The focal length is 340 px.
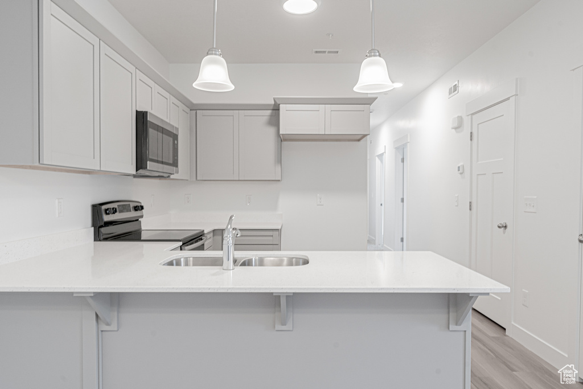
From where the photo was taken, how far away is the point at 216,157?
3775 millimetres

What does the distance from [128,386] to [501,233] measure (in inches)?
126

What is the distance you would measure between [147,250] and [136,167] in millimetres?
727

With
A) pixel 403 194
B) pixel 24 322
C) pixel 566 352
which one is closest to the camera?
pixel 24 322

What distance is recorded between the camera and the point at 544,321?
2.58 meters

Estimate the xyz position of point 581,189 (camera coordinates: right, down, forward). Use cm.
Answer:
(192, -3, 225)

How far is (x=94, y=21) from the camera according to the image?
186cm

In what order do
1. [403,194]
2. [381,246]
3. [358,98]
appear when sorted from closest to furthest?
[358,98], [403,194], [381,246]

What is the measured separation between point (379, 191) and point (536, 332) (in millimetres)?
5653

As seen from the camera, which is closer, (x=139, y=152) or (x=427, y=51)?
(x=139, y=152)

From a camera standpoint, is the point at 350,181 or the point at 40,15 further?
the point at 350,181

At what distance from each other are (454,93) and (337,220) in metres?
2.09

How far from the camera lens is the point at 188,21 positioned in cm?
301

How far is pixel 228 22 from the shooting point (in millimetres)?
3021

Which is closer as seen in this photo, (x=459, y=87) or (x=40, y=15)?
(x=40, y=15)

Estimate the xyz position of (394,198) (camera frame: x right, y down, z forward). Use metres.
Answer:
(2.04, 0.08, 6.75)

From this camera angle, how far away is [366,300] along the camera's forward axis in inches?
62.0

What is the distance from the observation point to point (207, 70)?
1.84 metres

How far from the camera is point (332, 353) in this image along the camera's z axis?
1576 millimetres

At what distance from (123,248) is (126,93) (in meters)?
1.06

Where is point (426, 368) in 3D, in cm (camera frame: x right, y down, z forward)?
(62, 81, 158)

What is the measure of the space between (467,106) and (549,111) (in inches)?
49.5

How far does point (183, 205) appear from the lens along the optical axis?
13.2 ft
